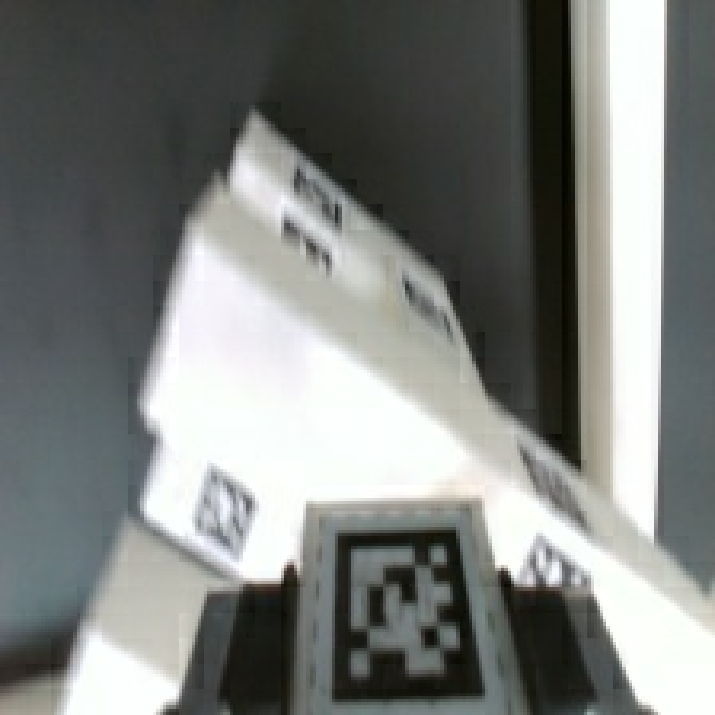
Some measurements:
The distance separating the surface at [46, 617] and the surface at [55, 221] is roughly 11.4 centimetres.
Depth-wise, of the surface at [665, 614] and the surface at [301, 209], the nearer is the surface at [665, 614].
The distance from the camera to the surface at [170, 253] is 21.2 centimetres.
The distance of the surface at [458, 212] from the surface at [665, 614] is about 11.5 centimetres.
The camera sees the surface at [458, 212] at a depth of 21.7 centimetres.
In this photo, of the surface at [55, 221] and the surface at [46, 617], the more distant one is the surface at [46, 617].
